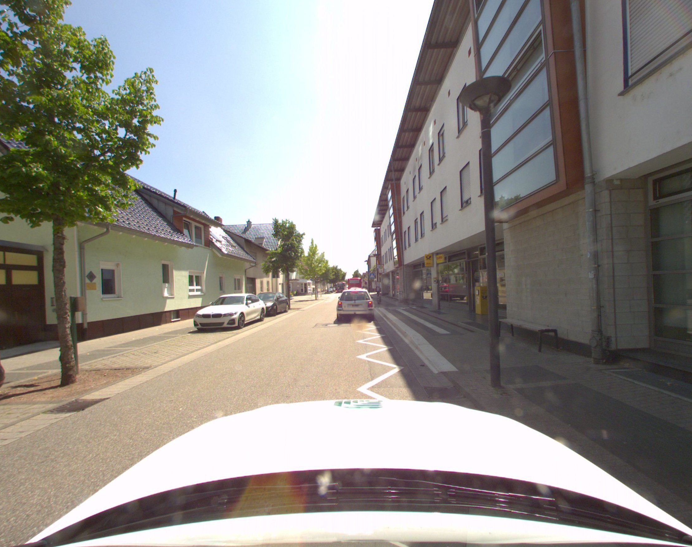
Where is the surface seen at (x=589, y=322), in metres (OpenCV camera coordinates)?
(4.28, 0.86, 5.14)

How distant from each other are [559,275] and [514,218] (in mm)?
2208

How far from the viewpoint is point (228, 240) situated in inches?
1076

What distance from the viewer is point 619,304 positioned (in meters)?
4.87

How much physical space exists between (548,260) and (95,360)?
10.8 meters

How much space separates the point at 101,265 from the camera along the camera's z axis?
11586mm

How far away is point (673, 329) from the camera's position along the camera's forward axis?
4.96m

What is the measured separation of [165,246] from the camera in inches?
612

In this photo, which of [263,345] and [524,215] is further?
[263,345]

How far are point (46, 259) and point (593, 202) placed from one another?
15412 mm

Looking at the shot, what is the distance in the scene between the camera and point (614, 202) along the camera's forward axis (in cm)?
494

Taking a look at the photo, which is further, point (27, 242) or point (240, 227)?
point (240, 227)

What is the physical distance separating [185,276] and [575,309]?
58.1 feet

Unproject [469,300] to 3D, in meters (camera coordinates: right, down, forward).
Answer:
(6.09, 1.35, 14.63)

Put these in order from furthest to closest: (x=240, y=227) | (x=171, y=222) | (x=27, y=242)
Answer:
(x=240, y=227) > (x=171, y=222) > (x=27, y=242)

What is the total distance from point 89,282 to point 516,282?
546 inches

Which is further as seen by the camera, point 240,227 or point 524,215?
point 240,227

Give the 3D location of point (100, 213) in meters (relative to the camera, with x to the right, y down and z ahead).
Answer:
(-5.48, -1.31, 6.94)

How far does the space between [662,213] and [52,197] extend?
10471mm

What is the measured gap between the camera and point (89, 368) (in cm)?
659

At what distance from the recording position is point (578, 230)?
18.0 ft

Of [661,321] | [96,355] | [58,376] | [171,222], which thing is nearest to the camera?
[661,321]

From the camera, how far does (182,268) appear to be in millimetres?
17006
